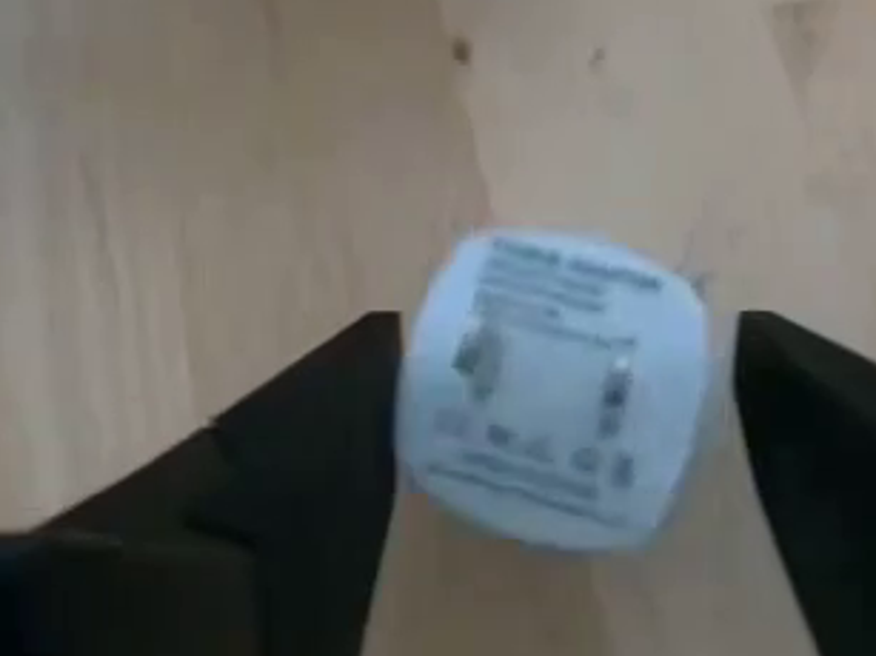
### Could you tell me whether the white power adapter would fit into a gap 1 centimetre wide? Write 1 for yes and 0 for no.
0

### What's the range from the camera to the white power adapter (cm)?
8.8 centimetres.

